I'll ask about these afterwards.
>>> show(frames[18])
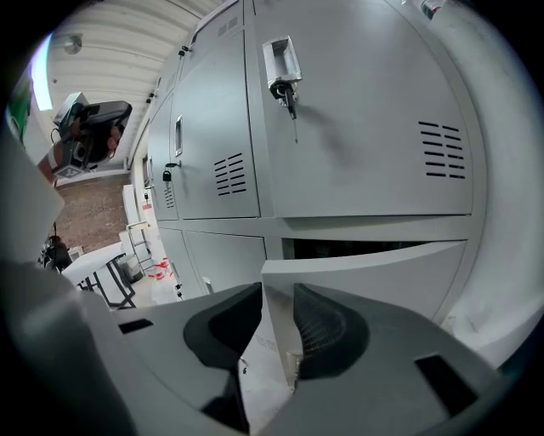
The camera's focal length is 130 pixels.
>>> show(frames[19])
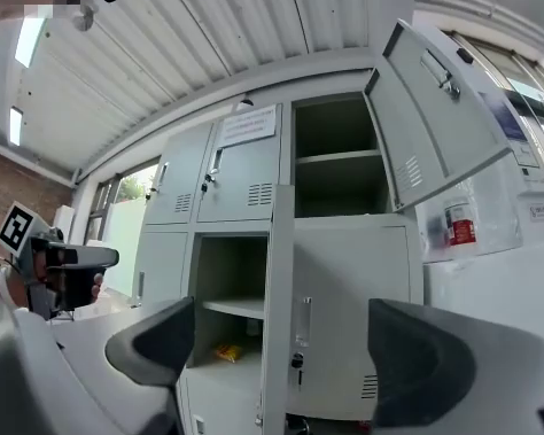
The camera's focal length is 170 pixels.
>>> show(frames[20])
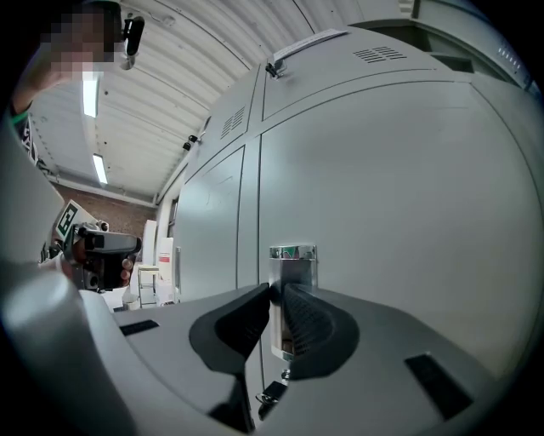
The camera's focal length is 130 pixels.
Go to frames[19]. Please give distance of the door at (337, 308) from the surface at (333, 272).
Around 7.6 cm.
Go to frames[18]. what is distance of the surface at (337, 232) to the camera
It's 14.3 cm away.
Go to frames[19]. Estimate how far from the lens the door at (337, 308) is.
About 31.6 cm.
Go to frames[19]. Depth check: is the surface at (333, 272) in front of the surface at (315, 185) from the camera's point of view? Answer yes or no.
yes
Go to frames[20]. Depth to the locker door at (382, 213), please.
It's about 6.9 cm away.
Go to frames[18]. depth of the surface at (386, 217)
11.3 cm from the camera.
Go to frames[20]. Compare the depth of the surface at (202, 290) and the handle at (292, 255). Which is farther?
I'd go with the surface at (202, 290).
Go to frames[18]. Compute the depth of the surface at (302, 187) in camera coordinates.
Approximately 13.7 cm.
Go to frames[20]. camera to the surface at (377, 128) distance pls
7.5 cm, roughly.
